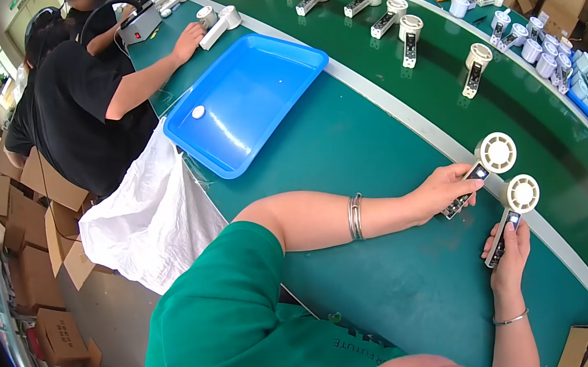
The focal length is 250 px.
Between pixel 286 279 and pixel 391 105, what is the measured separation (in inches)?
14.52

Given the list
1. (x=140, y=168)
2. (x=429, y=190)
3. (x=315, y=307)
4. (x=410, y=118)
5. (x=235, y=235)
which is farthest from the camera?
(x=140, y=168)

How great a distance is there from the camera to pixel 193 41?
0.590 meters

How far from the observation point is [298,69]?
0.511 meters

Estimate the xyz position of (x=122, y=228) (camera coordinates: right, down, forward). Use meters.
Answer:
(-0.541, 0.146, 0.634)

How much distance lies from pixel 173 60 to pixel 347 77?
49.3 cm

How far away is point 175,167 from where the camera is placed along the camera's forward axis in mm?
500

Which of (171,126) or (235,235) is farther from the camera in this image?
(171,126)

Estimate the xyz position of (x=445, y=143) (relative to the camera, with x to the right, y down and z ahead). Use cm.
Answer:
(27.4, -7.0, 39.1)

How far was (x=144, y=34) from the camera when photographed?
2.469ft

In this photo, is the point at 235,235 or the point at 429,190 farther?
the point at 429,190

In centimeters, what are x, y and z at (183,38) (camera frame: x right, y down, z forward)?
(-34.5, -40.3, 58.9)

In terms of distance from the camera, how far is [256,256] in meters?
0.252

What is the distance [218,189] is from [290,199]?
177 millimetres

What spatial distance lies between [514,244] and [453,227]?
110 mm

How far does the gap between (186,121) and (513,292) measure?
0.696m

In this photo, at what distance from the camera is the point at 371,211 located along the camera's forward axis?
327 mm

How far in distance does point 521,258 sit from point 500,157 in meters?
0.156

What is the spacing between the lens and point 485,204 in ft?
1.092

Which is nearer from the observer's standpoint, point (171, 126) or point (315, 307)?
point (315, 307)

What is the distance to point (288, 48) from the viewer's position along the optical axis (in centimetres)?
51.9

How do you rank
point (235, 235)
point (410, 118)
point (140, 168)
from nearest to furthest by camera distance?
point (235, 235), point (410, 118), point (140, 168)

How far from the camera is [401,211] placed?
31.7cm
